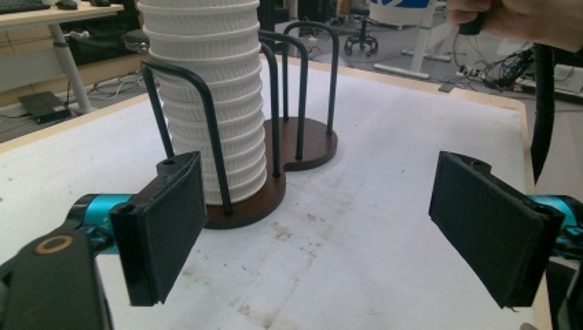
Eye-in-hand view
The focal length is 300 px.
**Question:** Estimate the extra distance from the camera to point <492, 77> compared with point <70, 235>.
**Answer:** 244.0cm

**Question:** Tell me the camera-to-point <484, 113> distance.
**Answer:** 45.2cm

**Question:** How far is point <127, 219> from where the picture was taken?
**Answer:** 6.4cm

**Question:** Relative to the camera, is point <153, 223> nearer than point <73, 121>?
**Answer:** Yes

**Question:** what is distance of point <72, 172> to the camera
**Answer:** 30.7cm

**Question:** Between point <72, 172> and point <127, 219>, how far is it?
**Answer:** 31.0cm

